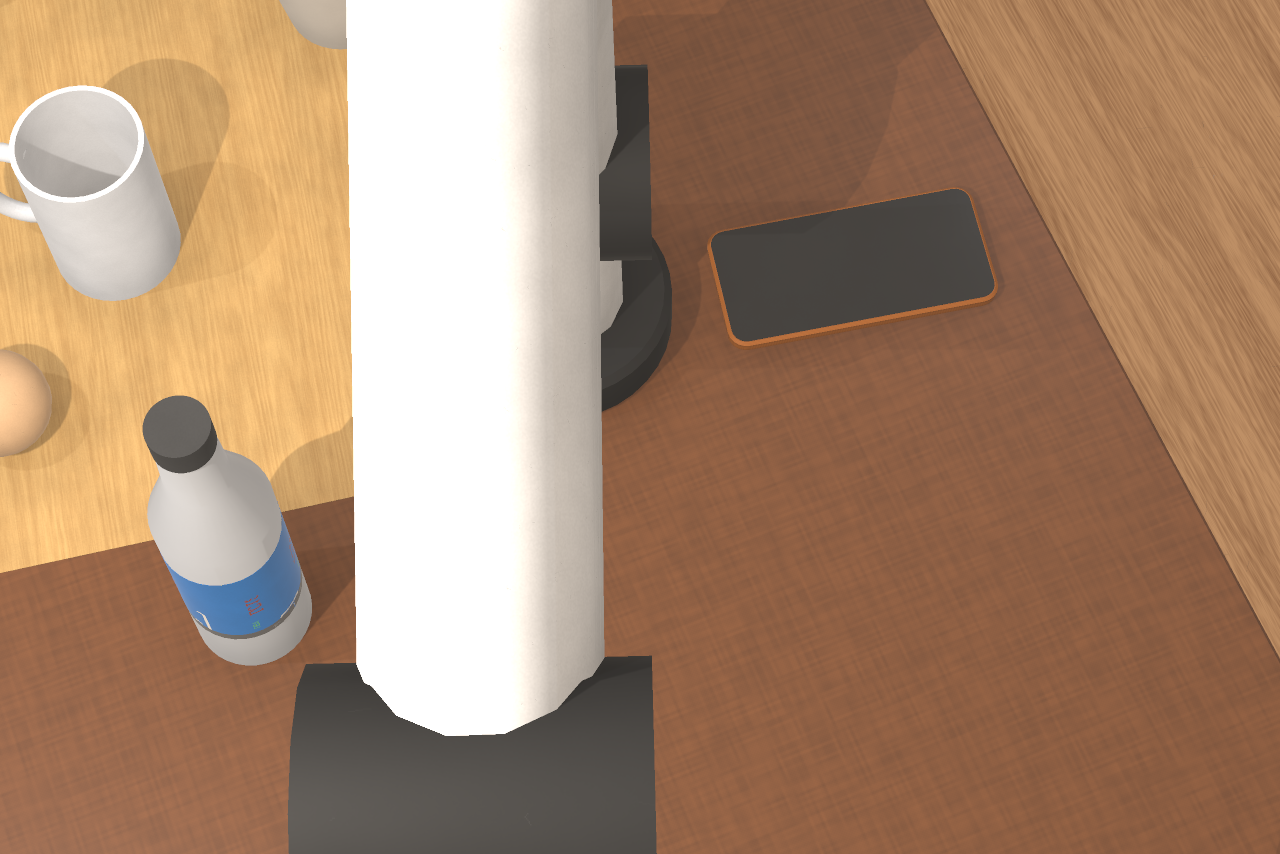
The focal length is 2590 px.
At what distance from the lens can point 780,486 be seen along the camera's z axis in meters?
1.369

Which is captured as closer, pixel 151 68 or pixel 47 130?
pixel 47 130

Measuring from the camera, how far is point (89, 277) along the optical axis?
1395mm

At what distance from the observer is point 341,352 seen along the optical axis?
1404 mm

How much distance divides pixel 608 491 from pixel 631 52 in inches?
10.72

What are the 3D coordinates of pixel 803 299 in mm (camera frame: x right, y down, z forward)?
(89, -69, 1405)

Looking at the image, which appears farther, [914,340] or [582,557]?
[914,340]

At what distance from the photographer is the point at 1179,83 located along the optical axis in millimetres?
2527

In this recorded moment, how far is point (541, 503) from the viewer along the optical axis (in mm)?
730

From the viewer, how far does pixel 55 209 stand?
1.328m

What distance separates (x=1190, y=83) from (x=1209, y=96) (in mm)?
23

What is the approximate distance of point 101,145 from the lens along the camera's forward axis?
1.397 metres

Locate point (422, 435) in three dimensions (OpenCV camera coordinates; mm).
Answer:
(-61, 2, 726)

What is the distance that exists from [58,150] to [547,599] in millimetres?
739

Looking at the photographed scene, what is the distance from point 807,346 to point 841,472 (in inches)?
2.99

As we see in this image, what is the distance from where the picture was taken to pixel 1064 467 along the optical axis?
4.500 feet

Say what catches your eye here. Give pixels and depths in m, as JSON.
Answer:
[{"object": "phone", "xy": [851, 268], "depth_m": 1.412}]

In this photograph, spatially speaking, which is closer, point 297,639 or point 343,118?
point 297,639
